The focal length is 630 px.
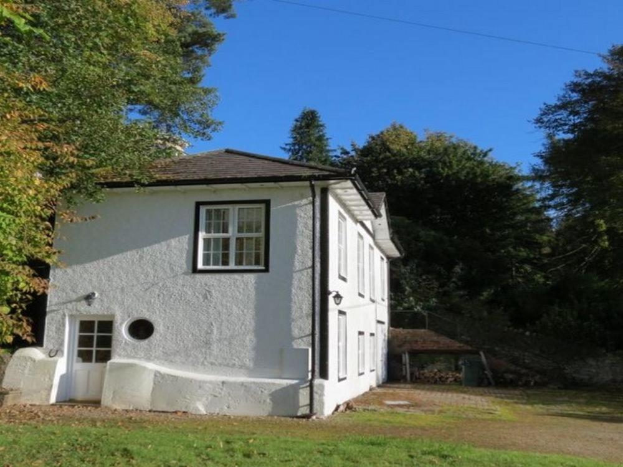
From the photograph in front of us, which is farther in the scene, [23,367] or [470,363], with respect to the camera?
[470,363]

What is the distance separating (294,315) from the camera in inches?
513

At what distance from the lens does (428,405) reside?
15.0 m

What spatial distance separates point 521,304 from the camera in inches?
1206

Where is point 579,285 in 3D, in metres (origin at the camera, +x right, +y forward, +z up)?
(12.56, 29.38, -2.44)

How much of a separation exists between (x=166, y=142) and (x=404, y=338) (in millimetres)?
13149

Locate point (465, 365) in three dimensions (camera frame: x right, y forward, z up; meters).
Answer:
(5.45, 22.17, -4.68)

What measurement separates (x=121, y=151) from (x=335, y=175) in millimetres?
4742

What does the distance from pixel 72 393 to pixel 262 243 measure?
536 centimetres

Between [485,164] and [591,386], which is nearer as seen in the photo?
[591,386]

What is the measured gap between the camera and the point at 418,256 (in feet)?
110

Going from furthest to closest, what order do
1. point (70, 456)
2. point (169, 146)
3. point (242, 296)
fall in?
point (169, 146) → point (242, 296) → point (70, 456)

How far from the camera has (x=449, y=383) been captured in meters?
23.1

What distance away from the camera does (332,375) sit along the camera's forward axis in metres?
13.2

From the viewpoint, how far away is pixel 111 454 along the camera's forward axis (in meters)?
7.93

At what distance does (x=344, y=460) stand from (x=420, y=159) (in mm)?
31536

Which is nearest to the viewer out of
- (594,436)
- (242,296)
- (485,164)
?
(594,436)

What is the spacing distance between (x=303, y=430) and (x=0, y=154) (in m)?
6.61

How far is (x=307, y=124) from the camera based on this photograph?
1881 inches

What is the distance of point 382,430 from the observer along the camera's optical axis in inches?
424

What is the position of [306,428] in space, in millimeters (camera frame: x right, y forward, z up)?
(-82, 10961, -3401)

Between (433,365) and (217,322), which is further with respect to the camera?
(433,365)

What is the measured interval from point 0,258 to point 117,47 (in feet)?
20.9
